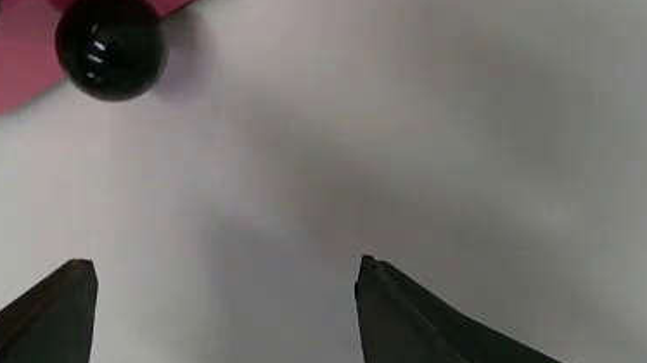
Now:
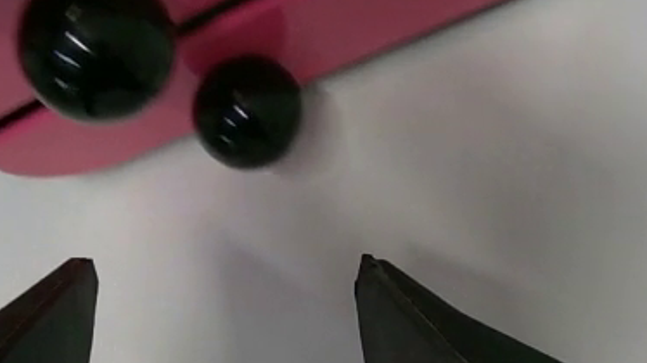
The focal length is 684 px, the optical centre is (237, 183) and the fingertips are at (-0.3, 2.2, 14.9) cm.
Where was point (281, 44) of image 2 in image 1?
out of view
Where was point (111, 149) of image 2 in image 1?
[4, 92]
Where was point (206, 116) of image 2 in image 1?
[67, 53]
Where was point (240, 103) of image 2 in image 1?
[100, 37]
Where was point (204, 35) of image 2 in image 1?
out of view
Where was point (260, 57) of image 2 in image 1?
out of view
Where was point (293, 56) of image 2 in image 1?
out of view
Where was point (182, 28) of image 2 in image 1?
out of view
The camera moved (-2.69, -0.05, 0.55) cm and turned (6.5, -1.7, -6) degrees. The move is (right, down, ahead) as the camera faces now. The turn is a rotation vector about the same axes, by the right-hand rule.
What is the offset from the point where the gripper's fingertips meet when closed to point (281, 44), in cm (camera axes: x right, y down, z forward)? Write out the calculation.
In image 1: out of view, so can't triangulate
Depth by eye: about 17.2 cm
Right of the camera = (x - centre x) * depth / focal length = (281 - 237) * 17.2 / 684 = 1.1 cm
Down from the camera = (y - centre y) * depth / focal length = (44 - 183) * 17.2 / 684 = -3.5 cm
From the fingertips = (right, down, depth) - fingertips = (1.1, -3.5, 17.2) - (-0.3, 2.2, 14.9) = (1.4, -5.7, 2.3) cm
Between the fingers? no
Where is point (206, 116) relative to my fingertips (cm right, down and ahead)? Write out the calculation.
In image 1: (67, 53)
Lens distortion: small
Corrected for the turn = (67, 53) rotated by (-6.5, 1.7, 6) degrees = (101, 117)
Shift in x = 101 - 206 = -105 px
Pixels from centre = 101 - 237 = -136 px
Depth = (focal length * move right - pixels from centre * move ahead) / shift = (684 * (-2.69) - (-136) * 0.55) / (-105) = (-1839.96 - (-74.8)) / (-105) = -1765.16 / (-105) = 16.8 cm
Right of the camera = (x - centre x) * depth / focal length = (206 - 237) * 16.8 / 684 = -0.8 cm
Down from the camera = (y - centre y) * depth / focal length = (116 - 183) * 16.8 / 684 = -1.6 cm
From the fingertips = (right, down, depth) - fingertips = (-0.8, -1.6, 16.8) - (-0.3, 2.2, 14.9) = (-0.5, -3.8, 1.9) cm
Between the fingers? no
